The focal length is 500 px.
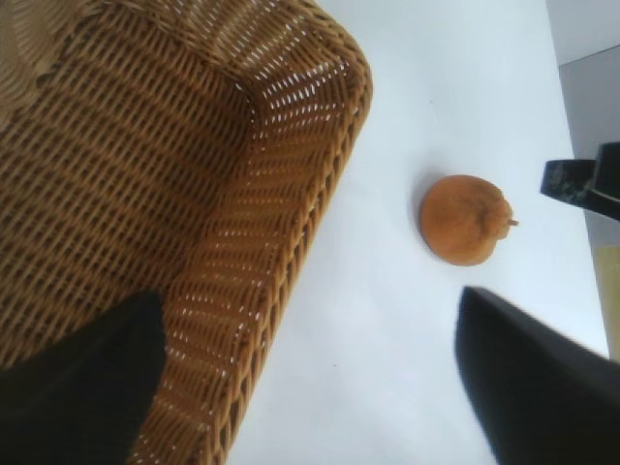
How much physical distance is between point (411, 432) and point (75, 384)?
0.413 m

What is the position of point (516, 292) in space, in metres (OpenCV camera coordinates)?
(0.222, 0.080, 0.554)

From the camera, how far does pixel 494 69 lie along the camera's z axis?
0.556 metres

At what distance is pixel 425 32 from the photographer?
48.9 cm

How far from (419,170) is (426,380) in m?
0.193

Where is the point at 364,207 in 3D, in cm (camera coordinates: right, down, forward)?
(4.2, -1.0, 42.4)

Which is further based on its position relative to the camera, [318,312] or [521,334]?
[318,312]

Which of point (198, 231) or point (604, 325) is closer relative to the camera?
point (198, 231)

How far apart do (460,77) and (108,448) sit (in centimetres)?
50.1

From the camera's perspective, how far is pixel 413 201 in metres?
0.461

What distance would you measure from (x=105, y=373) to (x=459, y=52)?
1.663ft

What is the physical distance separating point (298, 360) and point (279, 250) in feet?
0.528

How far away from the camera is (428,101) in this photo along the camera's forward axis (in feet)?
1.594

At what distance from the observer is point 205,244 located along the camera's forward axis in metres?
0.316

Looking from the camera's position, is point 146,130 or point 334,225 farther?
point 334,225

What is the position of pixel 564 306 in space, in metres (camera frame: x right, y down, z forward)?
(0.304, 0.106, 0.616)

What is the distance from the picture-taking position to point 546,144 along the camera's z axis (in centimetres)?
61.4

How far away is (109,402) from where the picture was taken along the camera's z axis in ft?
0.313

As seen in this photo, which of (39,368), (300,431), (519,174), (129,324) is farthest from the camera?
(519,174)

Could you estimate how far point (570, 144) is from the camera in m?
0.643

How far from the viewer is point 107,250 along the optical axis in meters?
0.294

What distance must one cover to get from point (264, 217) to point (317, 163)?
4.2 centimetres

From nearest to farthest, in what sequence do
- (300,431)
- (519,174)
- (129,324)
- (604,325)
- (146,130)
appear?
(129,324) → (146,130) → (300,431) → (519,174) → (604,325)
